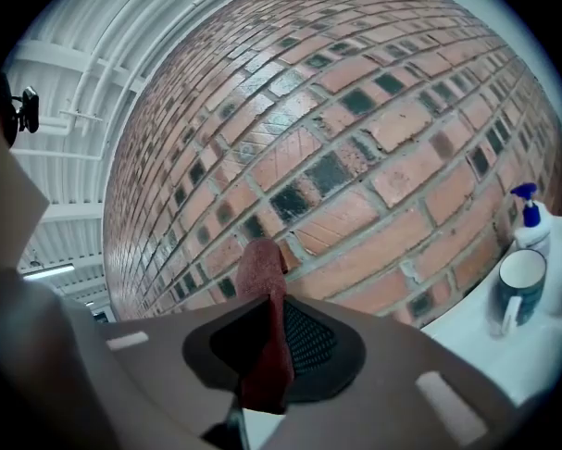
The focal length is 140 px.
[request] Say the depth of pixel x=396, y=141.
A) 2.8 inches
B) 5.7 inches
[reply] B)
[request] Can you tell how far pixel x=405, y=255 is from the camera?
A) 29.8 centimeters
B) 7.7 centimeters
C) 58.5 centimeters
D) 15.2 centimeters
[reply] D)
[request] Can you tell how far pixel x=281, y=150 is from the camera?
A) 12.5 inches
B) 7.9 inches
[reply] B)
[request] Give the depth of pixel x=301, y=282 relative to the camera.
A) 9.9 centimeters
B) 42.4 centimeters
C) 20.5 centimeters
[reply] C)
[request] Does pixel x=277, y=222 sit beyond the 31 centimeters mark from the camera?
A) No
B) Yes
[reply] A)
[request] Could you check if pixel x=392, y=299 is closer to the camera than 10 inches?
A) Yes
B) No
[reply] A)
